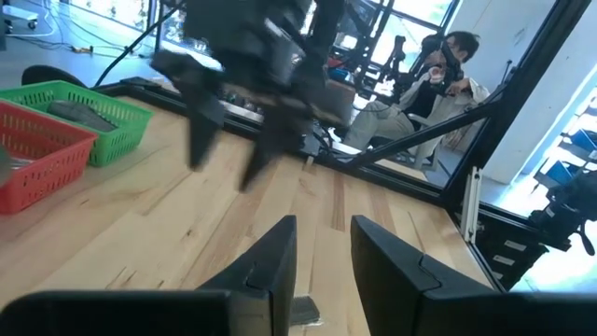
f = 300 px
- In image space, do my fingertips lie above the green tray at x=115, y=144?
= no
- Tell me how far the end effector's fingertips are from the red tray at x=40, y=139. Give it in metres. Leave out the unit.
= 0.408
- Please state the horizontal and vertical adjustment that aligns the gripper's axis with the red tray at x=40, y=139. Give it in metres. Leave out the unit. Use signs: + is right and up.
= (-0.321, -0.031)
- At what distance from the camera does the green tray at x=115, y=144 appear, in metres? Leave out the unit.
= 0.394
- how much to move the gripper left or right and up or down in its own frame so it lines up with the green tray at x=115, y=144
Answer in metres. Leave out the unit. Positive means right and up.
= (-0.255, -0.046)
